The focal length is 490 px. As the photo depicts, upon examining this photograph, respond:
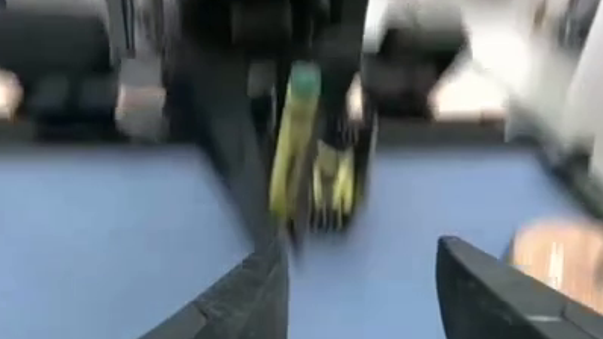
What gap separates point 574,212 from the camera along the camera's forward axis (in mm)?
562

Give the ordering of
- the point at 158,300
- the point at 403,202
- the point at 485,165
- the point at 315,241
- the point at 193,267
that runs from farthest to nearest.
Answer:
the point at 485,165, the point at 403,202, the point at 315,241, the point at 193,267, the point at 158,300

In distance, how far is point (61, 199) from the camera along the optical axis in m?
0.519

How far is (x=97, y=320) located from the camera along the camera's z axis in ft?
1.277

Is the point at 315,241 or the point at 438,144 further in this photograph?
the point at 438,144

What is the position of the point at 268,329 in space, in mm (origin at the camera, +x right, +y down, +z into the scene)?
(-5, 27, 82)

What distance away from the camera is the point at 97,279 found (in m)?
0.426

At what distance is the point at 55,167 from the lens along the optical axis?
0.566 meters

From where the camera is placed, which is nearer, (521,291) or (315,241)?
(521,291)

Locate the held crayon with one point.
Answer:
[290, 149]

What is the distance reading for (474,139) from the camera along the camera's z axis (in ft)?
2.301

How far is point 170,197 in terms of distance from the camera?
0.534m

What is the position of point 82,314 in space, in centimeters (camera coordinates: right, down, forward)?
(-17.4, 11.5, 39.3)

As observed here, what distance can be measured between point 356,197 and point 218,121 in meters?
0.327

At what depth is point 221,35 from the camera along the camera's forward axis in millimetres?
200

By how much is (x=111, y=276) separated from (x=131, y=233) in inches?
2.27

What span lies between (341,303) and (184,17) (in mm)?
293

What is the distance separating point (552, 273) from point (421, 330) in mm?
129
